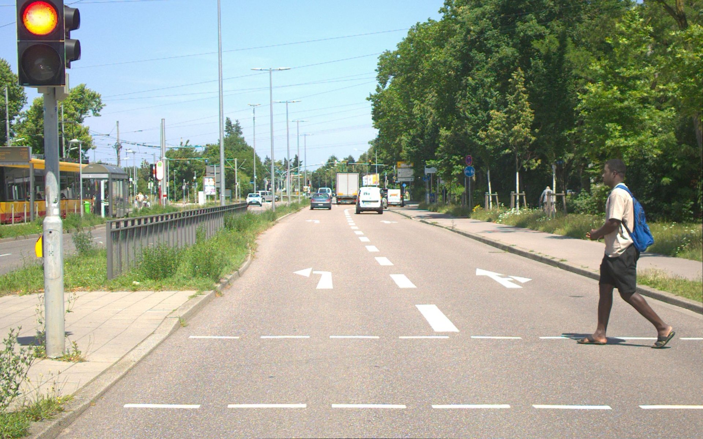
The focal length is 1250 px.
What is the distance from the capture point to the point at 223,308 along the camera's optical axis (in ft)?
52.2

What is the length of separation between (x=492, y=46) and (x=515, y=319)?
50562 millimetres

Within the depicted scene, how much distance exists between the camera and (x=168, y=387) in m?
9.59

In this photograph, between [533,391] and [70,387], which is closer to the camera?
[70,387]

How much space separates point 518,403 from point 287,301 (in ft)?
27.5

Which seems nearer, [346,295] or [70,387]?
[70,387]

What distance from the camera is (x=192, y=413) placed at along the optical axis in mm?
8525

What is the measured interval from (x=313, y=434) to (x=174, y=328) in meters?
5.41

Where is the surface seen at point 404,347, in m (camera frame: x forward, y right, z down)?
(12.02, 0.53, 1.26)

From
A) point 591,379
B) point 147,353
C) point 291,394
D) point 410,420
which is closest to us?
point 410,420

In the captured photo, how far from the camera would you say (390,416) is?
8388 mm

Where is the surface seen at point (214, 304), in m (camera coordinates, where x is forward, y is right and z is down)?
(15.88, -1.71, 1.12)

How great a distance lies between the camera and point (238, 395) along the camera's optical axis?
921 centimetres

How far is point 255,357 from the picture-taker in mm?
11100

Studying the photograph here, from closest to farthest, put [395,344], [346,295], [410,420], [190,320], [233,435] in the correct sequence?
[233,435]
[410,420]
[395,344]
[190,320]
[346,295]

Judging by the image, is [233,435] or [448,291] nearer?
[233,435]

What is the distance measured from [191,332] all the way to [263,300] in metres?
3.87

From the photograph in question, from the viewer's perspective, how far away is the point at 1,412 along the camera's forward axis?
7324mm

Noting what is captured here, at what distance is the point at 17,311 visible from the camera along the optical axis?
14737 millimetres

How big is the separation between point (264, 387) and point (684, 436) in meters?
3.27

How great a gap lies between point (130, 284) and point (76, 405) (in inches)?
371

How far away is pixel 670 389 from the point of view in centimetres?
959

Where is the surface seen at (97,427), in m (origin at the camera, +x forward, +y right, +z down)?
(8.07, -1.62, 1.36)
